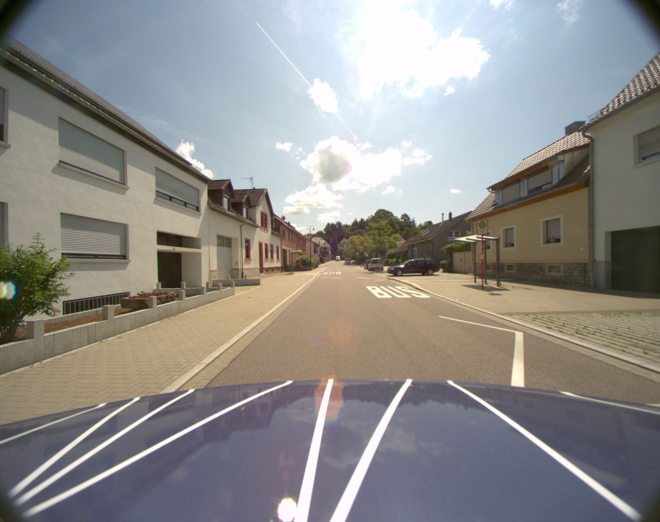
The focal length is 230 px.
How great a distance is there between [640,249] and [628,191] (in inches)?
93.4

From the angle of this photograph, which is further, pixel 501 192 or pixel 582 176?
pixel 501 192

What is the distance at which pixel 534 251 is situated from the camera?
1366 cm

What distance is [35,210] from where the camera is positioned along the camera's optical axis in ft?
20.8

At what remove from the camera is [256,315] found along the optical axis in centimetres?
711

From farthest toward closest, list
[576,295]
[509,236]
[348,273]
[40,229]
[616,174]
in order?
[348,273] > [509,236] > [616,174] > [576,295] > [40,229]

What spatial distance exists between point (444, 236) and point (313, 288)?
28.2 metres

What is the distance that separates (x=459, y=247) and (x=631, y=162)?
13.5 metres

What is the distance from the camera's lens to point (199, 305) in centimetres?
763

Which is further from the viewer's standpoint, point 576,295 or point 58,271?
point 576,295

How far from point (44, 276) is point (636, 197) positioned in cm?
1820

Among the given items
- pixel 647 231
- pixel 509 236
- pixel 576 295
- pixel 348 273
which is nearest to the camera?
pixel 576 295

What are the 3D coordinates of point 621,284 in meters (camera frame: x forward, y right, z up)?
(9.73, 12.17, -0.88)

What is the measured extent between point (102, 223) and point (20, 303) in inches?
194

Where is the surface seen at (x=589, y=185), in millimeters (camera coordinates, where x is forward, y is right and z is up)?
(10704, 11905, 3614)

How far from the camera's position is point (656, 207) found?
8487mm

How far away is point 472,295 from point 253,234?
1867cm

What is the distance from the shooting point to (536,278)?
41.2 ft

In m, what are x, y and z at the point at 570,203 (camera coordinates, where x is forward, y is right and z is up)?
(11.50, 11.85, 2.96)

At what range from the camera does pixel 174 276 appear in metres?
13.2

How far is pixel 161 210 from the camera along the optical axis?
10.8m

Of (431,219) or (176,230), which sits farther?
(431,219)

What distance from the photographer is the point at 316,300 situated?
9.64 metres
